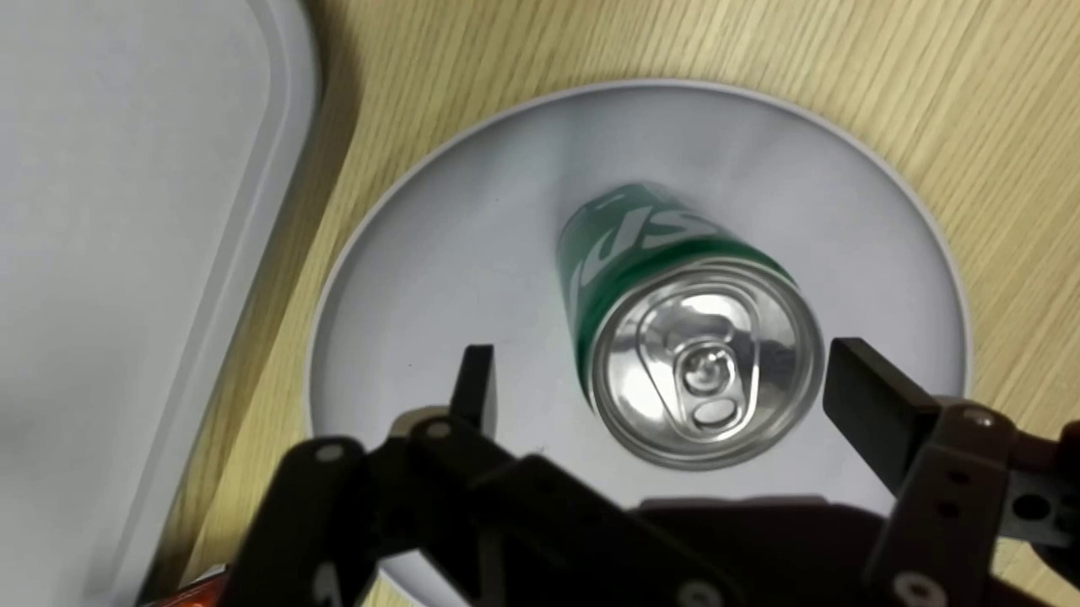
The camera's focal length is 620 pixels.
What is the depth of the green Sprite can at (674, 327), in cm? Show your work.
Physical size ≈ 5.1 cm
Edge pixels: (579, 375), (785, 272)
Size in pixels = √((785 − 579)² + (375 − 272)²) = 230 px
Depth = focal length × physical size / size in pixels = 620 × 5.1 / 230 = 13.7 cm
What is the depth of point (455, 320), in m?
0.246
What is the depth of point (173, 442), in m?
0.247
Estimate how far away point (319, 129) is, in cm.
22.2
